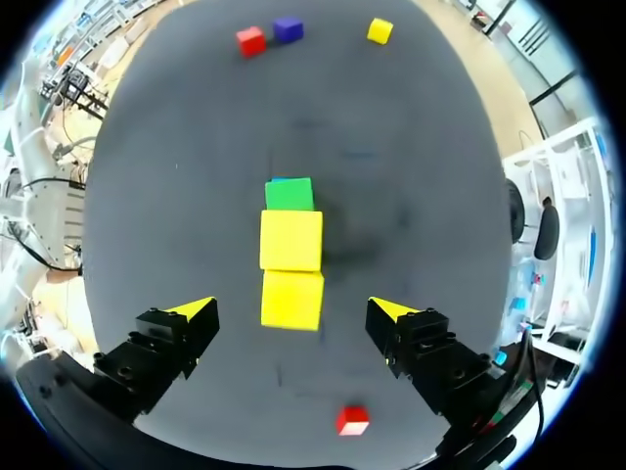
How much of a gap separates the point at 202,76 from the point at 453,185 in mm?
350

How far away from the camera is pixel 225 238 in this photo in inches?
7.59

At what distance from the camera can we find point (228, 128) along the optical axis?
0.198 metres

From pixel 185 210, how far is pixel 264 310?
152 millimetres

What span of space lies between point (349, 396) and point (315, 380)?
0.053m

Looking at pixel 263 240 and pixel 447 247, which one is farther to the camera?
pixel 447 247

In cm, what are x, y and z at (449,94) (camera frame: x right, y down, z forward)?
(22.0, -19.6, 19.3)

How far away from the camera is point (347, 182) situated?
0.632 ft

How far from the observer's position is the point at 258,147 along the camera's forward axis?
19.7 centimetres

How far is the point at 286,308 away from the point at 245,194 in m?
0.128

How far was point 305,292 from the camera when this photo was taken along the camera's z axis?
10.1 cm

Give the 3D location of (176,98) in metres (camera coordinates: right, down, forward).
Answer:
(-0.167, -0.177, 0.203)

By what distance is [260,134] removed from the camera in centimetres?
19.7

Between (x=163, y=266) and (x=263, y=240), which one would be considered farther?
(x=163, y=266)

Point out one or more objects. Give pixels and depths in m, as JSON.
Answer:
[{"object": "yellow cubes", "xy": [290, 268], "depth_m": 0.103}]

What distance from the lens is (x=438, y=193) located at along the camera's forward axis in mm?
189

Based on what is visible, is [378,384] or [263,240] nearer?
[263,240]

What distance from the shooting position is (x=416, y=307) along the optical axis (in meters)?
0.185
